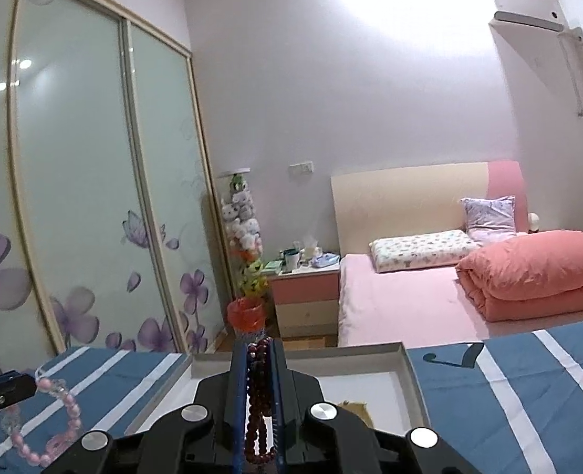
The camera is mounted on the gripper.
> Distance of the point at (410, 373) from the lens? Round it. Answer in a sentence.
The distance from the camera to the point at (410, 373) is 0.4 m.
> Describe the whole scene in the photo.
The photo shows a bedroom with a tall wardrobe decorated with purple flowers on the left and a bed with a cream and pink headboard on the right. A small bedside cabinet with items on top stands between them. In the foreground, dark gripper parts reach over a white box-like object on a blue and white striped surface.
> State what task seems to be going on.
Possibly reaching into or over a white box-like object
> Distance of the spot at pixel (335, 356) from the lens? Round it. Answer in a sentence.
The spot at pixel (335, 356) sits 0.4 m from the camera.
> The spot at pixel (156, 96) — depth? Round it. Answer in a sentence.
The spot at pixel (156, 96) has a depth from the camera of 1.8 m.
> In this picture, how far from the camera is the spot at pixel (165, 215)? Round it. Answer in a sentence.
The distance between the lens and the spot at pixel (165, 215) is 1.7 m.
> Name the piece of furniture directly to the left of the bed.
A small bedside cabinet
